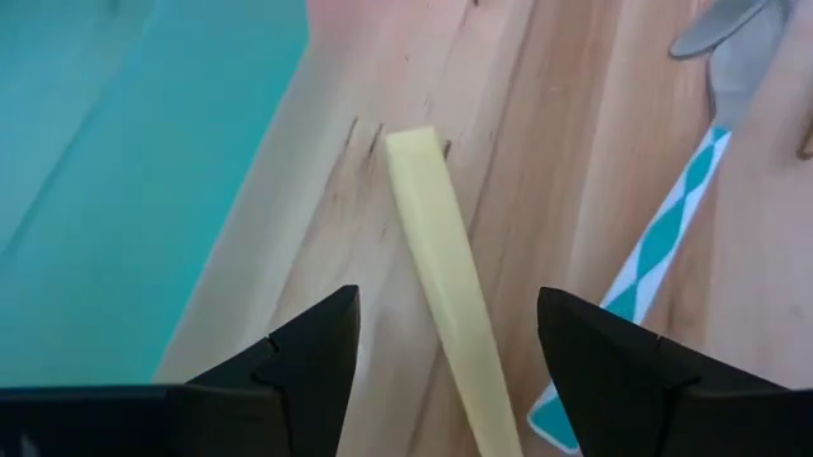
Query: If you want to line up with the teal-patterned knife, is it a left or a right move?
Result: Right, as far as I can tell.
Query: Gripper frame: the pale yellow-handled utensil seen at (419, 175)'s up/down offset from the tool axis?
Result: That's 3 centimetres up, gripper frame.
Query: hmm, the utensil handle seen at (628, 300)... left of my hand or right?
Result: Pretty sure it's right.
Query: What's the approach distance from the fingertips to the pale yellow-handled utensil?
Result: Roughly 4 centimetres.
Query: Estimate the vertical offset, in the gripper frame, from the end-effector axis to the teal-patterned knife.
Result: You need 8 centimetres up.
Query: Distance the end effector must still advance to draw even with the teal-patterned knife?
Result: Approx. 7 centimetres.
